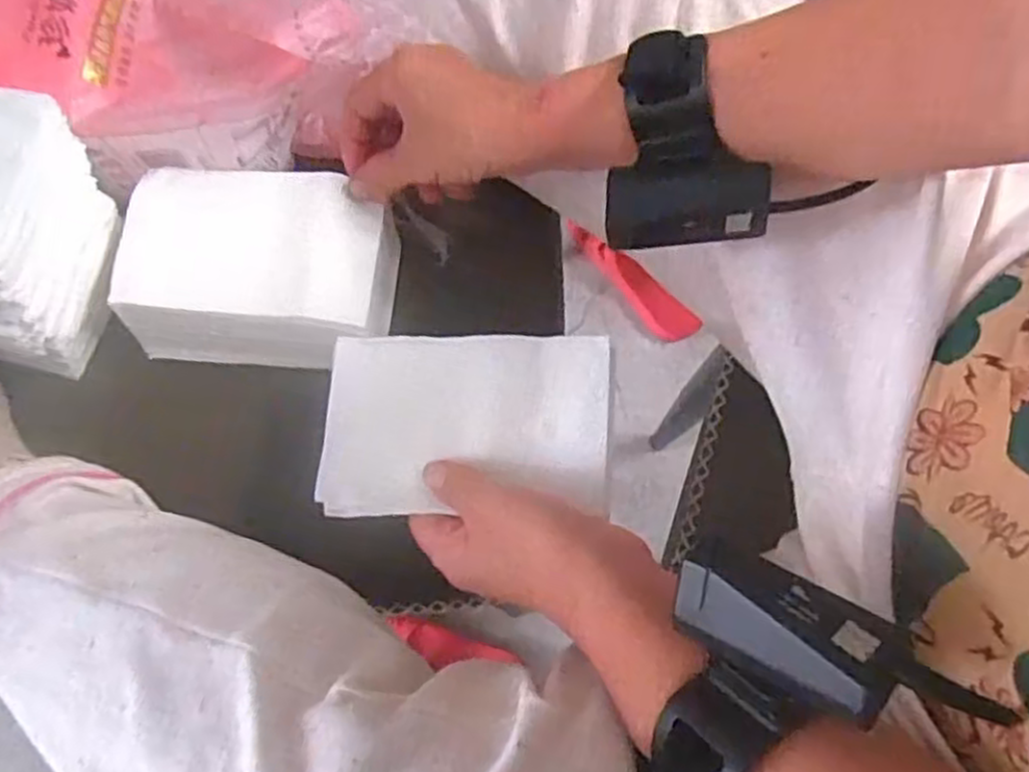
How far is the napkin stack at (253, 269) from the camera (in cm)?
44.1
